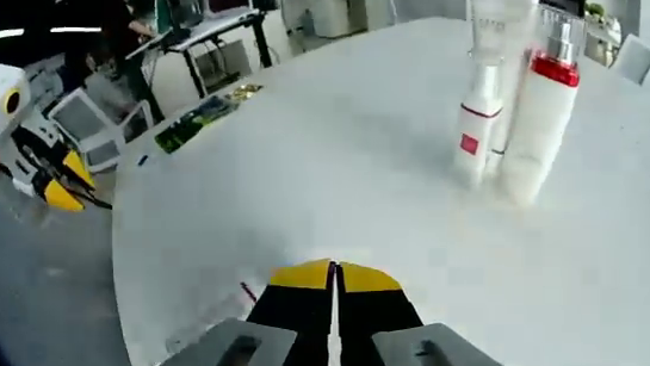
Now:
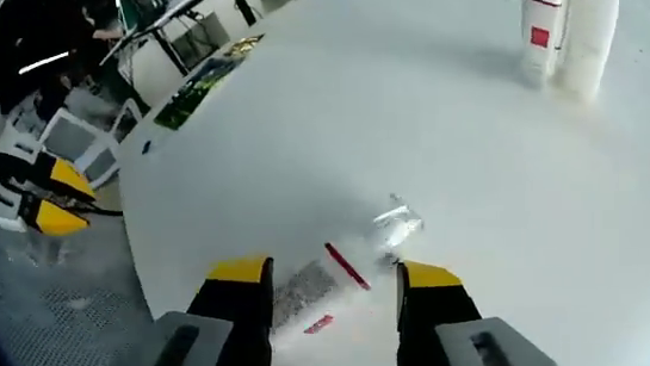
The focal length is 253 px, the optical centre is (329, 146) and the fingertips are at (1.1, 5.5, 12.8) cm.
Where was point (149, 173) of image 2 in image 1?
[140, 186]
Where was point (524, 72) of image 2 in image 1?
[457, 173]
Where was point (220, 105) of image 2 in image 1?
[209, 142]
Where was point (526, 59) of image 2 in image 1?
[458, 162]
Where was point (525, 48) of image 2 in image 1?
[457, 152]
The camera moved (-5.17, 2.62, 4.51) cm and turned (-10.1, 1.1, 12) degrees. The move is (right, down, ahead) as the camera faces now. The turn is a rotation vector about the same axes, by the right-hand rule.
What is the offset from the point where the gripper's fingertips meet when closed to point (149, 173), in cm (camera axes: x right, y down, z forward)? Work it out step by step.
In image 1: (140, 186)
Lens distortion: too large to triangulate
Estimated depth ~ 24.2 cm
Right of the camera ~ -21.3 cm
Down from the camera ~ 3.2 cm
From the fingertips = (right, down, depth) - fingertips = (-21.3, 3.2, 24.2) - (1.1, 5.5, 12.8) = (-22.4, -2.3, 11.4) cm
Between the fingers? no
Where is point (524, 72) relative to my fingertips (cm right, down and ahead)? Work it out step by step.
In image 1: (457, 173)
Lens distortion: too large to triangulate
Estimated depth ~ 15.6 cm
Right of the camera ~ 16.0 cm
Down from the camera ~ -6.1 cm
From the fingertips = (right, down, depth) - fingertips = (16.0, -6.1, 15.6) - (1.1, 5.5, 12.8) = (14.9, -11.6, 2.8) cm
Between the fingers? no
